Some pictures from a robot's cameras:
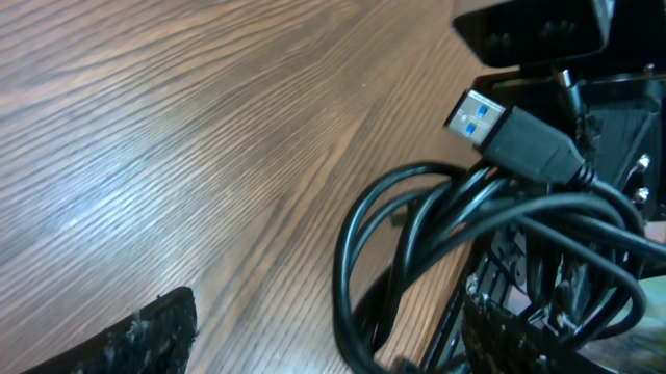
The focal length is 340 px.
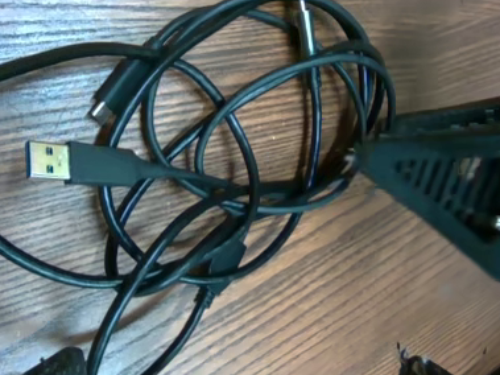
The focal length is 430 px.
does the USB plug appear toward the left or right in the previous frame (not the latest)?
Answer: right
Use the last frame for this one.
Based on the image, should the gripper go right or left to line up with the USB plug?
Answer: left
